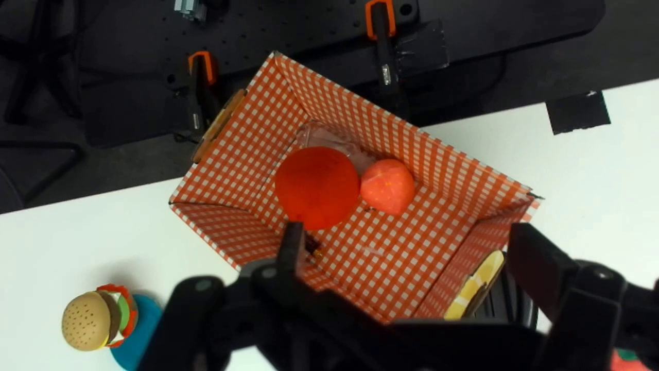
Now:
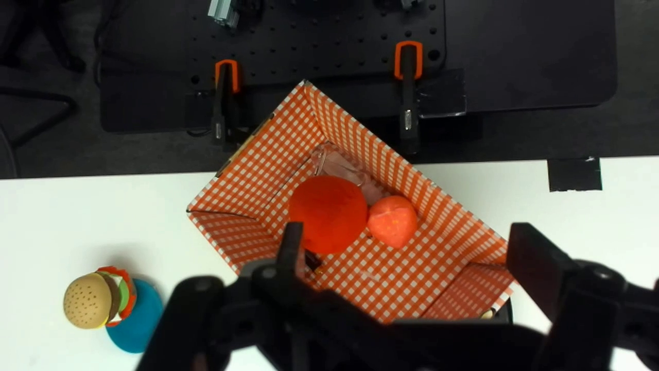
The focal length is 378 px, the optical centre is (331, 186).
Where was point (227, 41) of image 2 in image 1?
[198, 35]
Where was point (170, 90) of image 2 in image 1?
[148, 94]
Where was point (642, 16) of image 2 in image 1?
out of view
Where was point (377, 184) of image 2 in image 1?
[369, 154]
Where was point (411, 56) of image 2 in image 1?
[382, 13]
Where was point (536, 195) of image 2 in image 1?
[540, 141]
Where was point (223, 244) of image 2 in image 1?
[209, 232]
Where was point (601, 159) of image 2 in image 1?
[604, 92]
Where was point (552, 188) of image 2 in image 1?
[555, 131]
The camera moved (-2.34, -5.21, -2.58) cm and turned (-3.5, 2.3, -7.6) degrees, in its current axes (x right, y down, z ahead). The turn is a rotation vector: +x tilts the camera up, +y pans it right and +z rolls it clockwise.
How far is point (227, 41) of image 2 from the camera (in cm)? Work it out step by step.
In image 1: (198, 35)
Lens distortion: small
Corrected for the turn = (198, 35) rotated by (3.5, -2.3, 7.6) degrees = (200, -13)
Disparity in y = -13 − 41 = -54 px
Pixels from centre = -13 − 186 = -199 px
Depth = (focal length × move down − pixels from centre × move ahead) ÷ disparity = (378 × (-5.21) − (-199) × (-2.58)) ÷ (-54) = (-1969.38 − 513.42) ÷ (-54) = -2482.8 ÷ (-54) = 46.0 cm
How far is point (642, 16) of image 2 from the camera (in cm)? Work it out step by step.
In image 1: out of view, so can't triangulate
Estimated depth ≈ 107.6 cm
